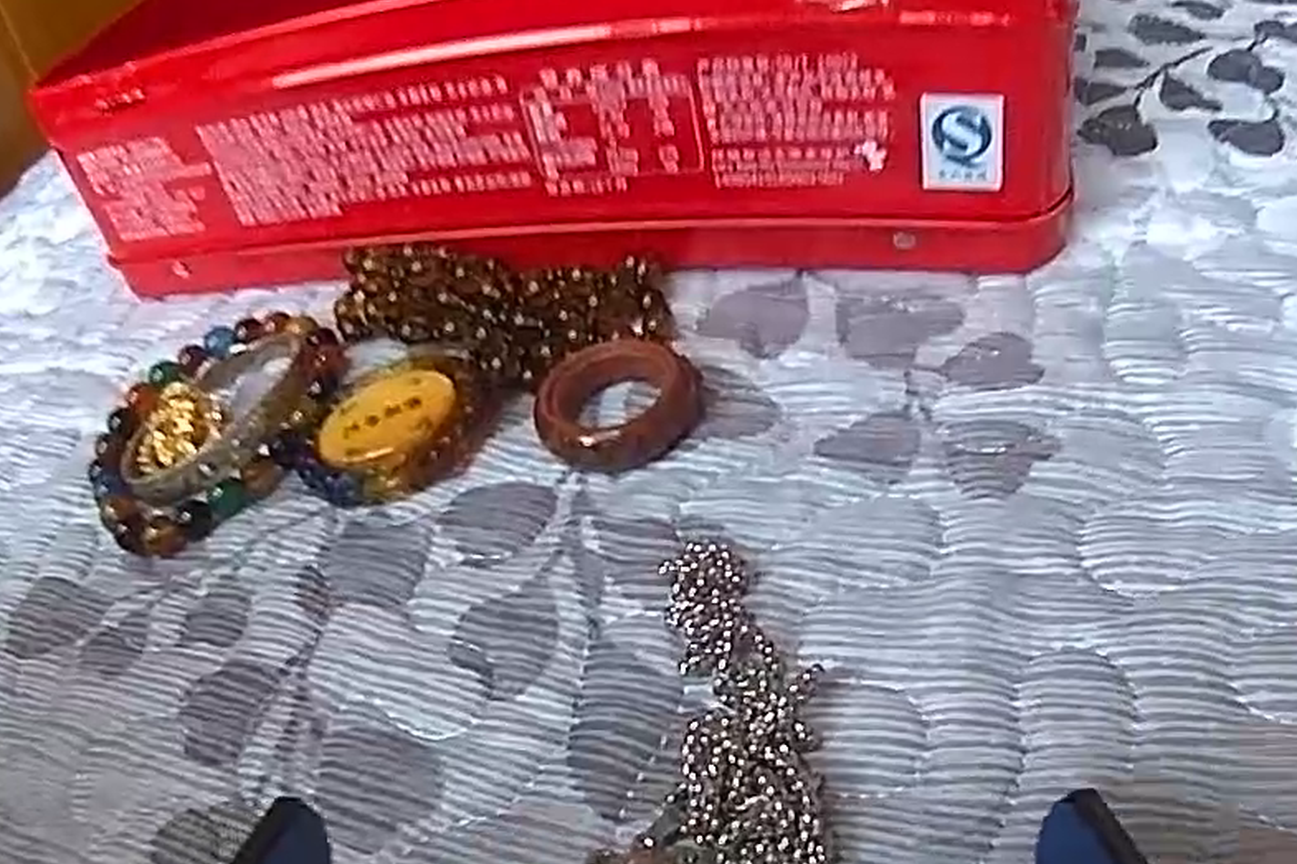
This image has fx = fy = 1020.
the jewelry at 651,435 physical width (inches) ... 1
